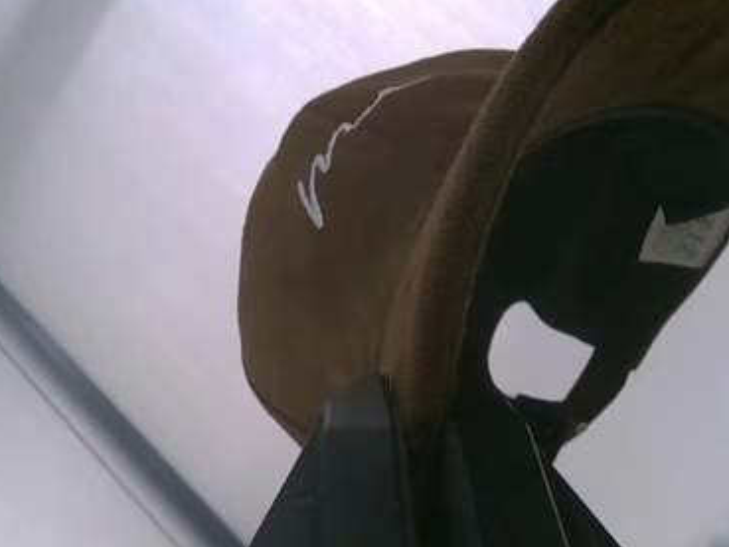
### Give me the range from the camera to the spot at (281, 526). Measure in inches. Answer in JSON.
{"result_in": 2.8}

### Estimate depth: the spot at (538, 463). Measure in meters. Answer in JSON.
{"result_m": 0.076}

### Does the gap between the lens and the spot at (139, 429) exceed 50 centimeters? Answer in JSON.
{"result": true}

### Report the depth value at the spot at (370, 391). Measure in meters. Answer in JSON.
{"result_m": 0.085}

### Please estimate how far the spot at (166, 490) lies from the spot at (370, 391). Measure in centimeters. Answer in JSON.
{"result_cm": 65.1}

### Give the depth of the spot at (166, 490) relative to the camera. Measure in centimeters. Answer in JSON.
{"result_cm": 68.4}

